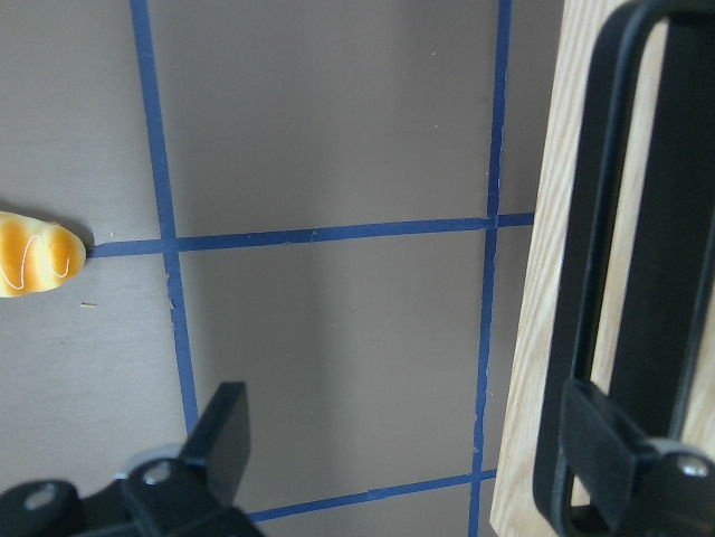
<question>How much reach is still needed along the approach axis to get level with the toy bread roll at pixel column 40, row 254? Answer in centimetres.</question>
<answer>Something like 15.8 centimetres.</answer>
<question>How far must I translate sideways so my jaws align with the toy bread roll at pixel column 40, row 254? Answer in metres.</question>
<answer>Around 0.213 metres left.</answer>
